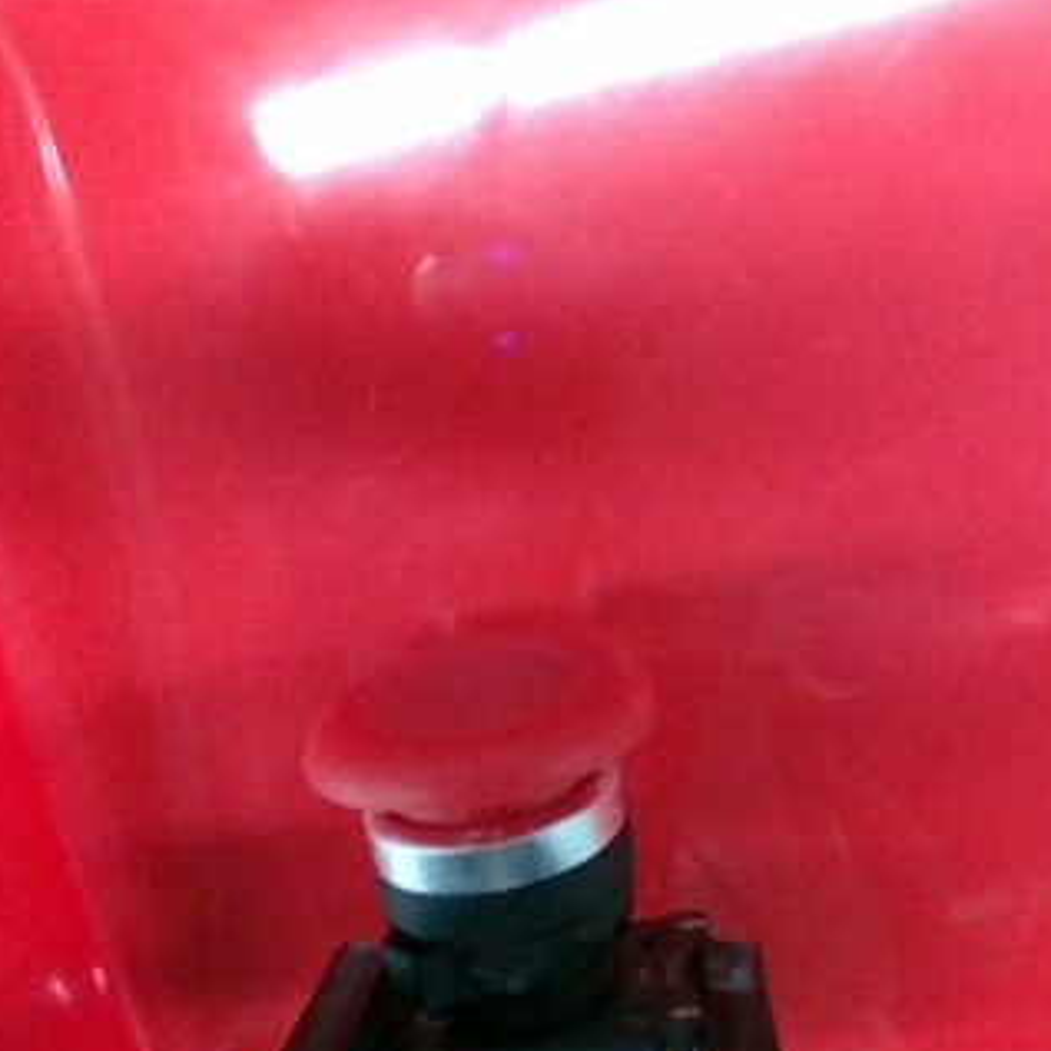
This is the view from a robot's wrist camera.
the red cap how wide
4 cm.

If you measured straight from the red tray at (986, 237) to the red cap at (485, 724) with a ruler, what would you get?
9 cm.

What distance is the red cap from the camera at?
14 cm.

